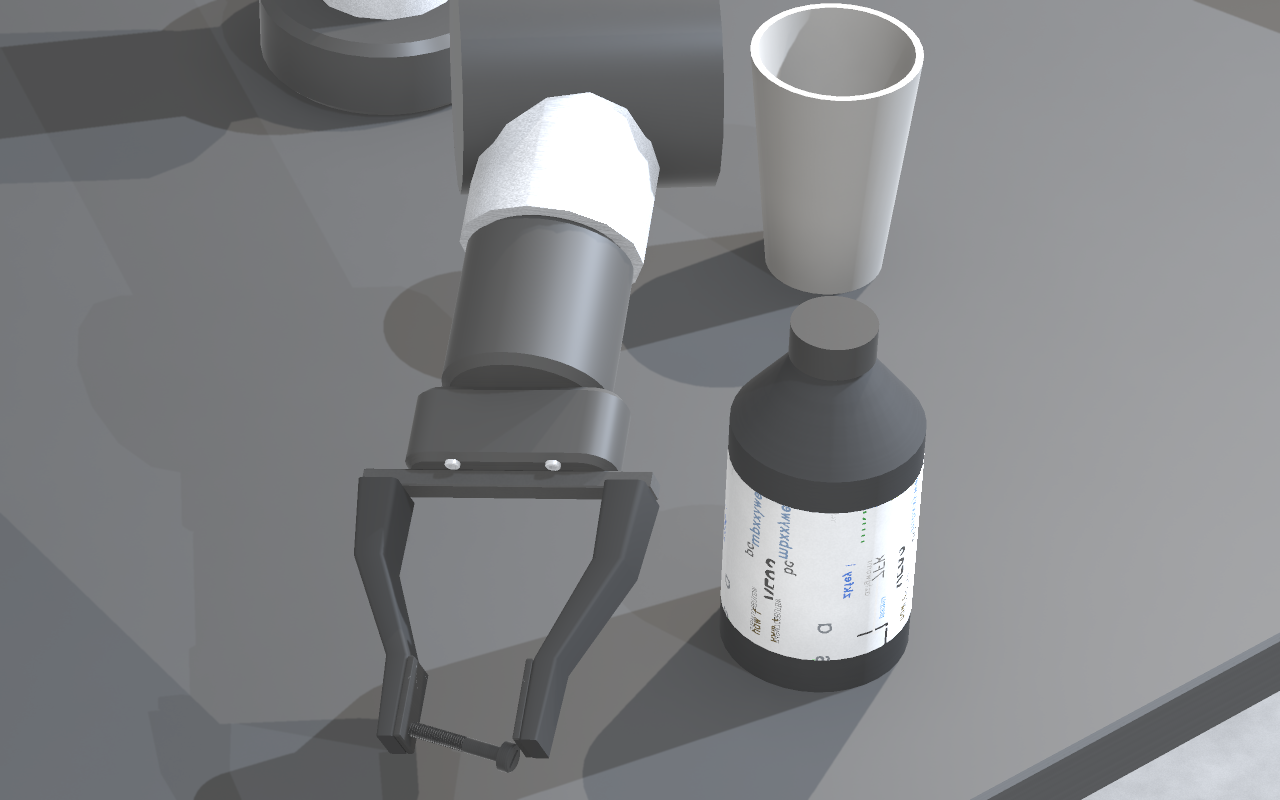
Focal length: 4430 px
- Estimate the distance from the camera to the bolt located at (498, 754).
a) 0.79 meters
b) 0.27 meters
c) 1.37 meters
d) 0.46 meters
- c
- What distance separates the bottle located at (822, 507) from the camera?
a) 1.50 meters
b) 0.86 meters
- a
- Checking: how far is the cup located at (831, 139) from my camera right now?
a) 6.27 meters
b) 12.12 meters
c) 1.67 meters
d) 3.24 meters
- c
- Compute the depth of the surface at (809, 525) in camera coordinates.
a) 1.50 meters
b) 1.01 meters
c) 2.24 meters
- a
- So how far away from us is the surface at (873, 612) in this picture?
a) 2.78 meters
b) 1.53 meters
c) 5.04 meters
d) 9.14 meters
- b
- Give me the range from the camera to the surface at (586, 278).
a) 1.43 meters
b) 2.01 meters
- a
